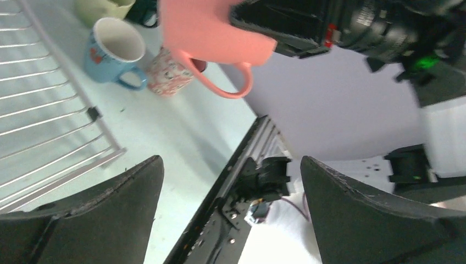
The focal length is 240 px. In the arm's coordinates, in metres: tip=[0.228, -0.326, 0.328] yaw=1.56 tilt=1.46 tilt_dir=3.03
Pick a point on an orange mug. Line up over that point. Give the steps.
Orange mug: at (201, 37)
Spot straight below the gripper: (84, 224)
Gap right in the image ≈ -0.020 m, after correcting for the viewing angle (in raw pixels, the point is right of the landing spot)
Gap up in the image ≈ 0.119 m
Image right, in the arm's axes = (cos(yaw), sin(yaw)) = (cos(1.56), sin(1.56)) = (0.011, 1.000)
Image up, in the arm's axes = (-sin(yaw), cos(yaw)) = (-1.000, 0.011)
Move = gap right × image right + gap up × image up = -0.020 × (0.011, 1.000) + 0.119 × (-1.000, 0.011) = (-0.119, -0.019) m
Target = tip + move = (0.228, -0.326) + (-0.119, -0.019) = (0.109, -0.345) m
Distance to move = √((-0.119)² + (-0.019)²) = 0.121 m
Lined up before moving (within 0.02 m)? 0.121 ≥ 0.02, so no
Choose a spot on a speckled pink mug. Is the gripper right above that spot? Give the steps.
Speckled pink mug: at (168, 75)
Spot straight below the gripper: (84, 224)
Gap right in the image ≈ 0.053 m
Gap up in the image ≈ 0.281 m
Image right, in the arm's axes = (cos(yaw), sin(yaw)) = (cos(1.56), sin(1.56)) = (0.011, 1.000)
Image up, in the arm's axes = (-sin(yaw), cos(yaw)) = (-1.000, 0.011)
Move = gap right × image right + gap up × image up = 0.053 × (0.011, 1.000) + 0.281 × (-1.000, 0.011) = (-0.280, 0.056) m
Target = tip + move = (0.228, -0.326) + (-0.280, 0.056) = (-0.052, -0.270) m
Distance to move = √((-0.280)² + 0.056²) = 0.286 m
Lined up (within 0.02 m)? 0.286 ≥ 0.02, so no
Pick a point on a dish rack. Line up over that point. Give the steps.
Dish rack: at (59, 143)
Spot straight below the gripper: (84, 224)
Gap right in the image ≈ -0.068 m
Gap up in the image ≈ 0.110 m
Image right, in the arm's axes = (cos(yaw), sin(yaw)) = (cos(1.56), sin(1.56)) = (0.011, 1.000)
Image up, in the arm's axes = (-sin(yaw), cos(yaw)) = (-1.000, 0.011)
Move = gap right × image right + gap up × image up = -0.068 × (0.011, 1.000) + 0.110 × (-1.000, 0.011) = (-0.111, -0.067) m
Target = tip + move = (0.228, -0.326) + (-0.111, -0.067) = (0.117, -0.393) m
Distance to move = √((-0.111)² + (-0.067)²) = 0.130 m
Lined up before moving (within 0.02 m)? 0.130 ≥ 0.02, so no
